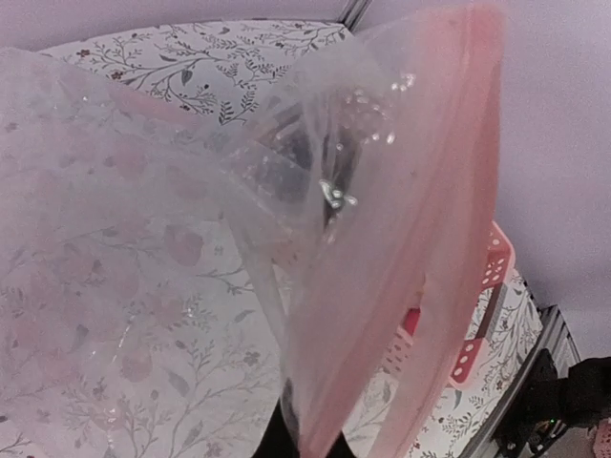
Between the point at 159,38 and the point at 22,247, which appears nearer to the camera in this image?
the point at 22,247

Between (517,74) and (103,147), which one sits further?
(517,74)

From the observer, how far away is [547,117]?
0.399 m

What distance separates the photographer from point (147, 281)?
258 mm

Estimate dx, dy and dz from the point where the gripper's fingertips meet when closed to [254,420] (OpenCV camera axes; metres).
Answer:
(-0.041, 0.115, 0.148)

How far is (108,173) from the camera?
282mm

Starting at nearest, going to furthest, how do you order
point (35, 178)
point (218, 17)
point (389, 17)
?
point (35, 178) < point (218, 17) < point (389, 17)

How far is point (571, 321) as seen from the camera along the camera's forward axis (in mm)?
469

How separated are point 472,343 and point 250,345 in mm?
212

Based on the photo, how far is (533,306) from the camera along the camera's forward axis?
451mm

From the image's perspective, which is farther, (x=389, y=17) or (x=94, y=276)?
(x=389, y=17)

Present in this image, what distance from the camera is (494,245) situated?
0.358 meters

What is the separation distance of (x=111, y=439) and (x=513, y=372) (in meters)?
0.499

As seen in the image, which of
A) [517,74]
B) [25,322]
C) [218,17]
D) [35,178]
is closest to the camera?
[25,322]

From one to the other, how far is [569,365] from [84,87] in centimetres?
89.9

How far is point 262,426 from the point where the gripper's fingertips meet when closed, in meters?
0.195

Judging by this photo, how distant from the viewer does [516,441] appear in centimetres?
31.1

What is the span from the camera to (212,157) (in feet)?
1.091

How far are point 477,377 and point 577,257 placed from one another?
0.987ft

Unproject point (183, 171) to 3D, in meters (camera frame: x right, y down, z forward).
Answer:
(-0.121, -0.055, 0.315)

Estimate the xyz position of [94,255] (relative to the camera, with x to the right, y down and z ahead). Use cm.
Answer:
(-18.4, 2.7, 24.7)

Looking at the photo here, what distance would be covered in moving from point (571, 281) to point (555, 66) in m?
0.375

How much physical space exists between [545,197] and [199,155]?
536 millimetres

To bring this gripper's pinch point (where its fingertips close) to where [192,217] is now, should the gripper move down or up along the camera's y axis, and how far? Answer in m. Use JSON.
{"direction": "up", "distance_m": 0.059}

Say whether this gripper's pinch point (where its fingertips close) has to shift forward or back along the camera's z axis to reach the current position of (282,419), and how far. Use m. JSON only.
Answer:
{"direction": "back", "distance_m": 0.026}

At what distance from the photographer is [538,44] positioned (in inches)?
14.25

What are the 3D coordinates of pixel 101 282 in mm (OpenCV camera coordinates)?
(-173, 50, 241)
